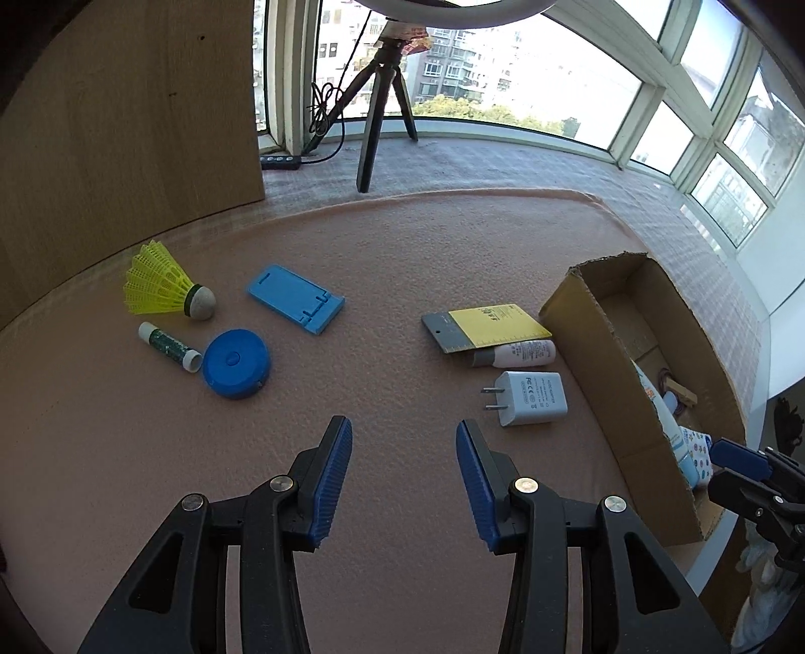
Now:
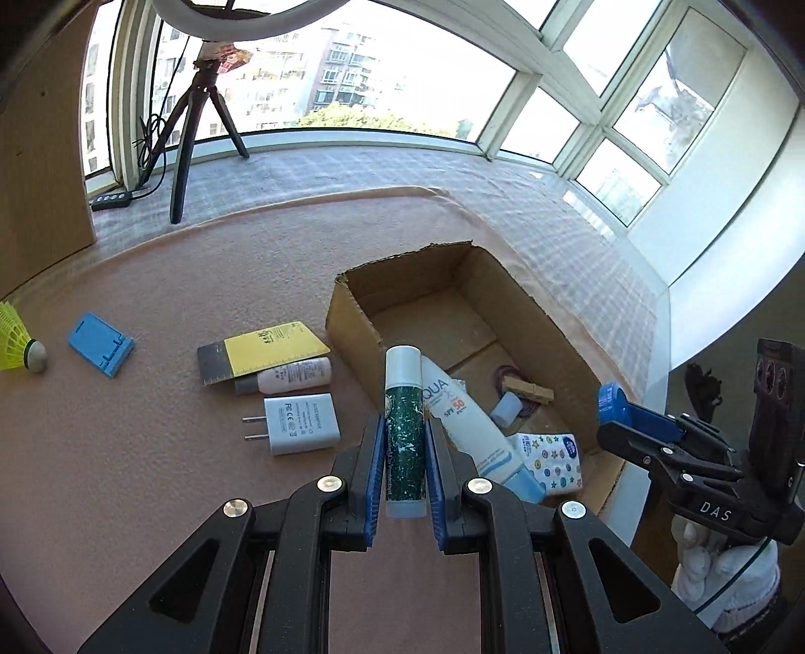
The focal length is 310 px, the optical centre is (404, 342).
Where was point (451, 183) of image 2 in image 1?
[598, 190]
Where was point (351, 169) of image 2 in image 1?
[516, 166]
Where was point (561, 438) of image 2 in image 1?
[704, 436]
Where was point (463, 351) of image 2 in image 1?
[637, 351]
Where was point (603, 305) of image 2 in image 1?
[723, 326]
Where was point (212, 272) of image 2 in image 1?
[421, 245]
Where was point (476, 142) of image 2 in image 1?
[608, 149]
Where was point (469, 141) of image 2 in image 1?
[601, 148]
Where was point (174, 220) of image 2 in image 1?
[362, 189]
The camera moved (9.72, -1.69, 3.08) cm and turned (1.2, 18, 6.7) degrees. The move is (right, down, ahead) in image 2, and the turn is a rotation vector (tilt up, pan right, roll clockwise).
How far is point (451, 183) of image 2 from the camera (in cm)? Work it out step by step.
In image 1: (598, 190)
Lens distortion: too large to triangulate
Depth ≈ 55.8 cm
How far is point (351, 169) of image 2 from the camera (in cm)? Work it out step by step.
In image 1: (516, 166)
Lens distortion: too large to triangulate
Depth ≈ 45.0 cm
